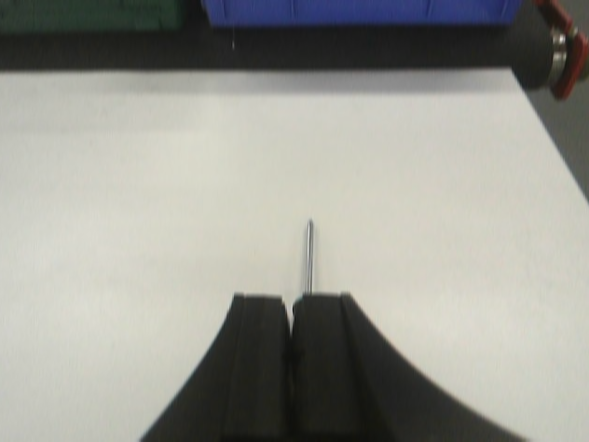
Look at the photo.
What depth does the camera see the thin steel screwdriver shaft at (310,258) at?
approx. 0.430 meters
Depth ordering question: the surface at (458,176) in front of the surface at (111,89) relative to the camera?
yes
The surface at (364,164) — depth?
approx. 0.519 meters
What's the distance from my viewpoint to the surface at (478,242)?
approx. 0.439 meters
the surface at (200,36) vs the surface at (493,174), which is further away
the surface at (200,36)
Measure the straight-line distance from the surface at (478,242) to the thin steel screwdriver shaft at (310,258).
approx. 0.159 meters
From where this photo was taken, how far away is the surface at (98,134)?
approx. 0.573 meters
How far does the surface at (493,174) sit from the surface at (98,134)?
approx. 0.467 meters
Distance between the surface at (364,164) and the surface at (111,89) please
approx. 0.378 meters
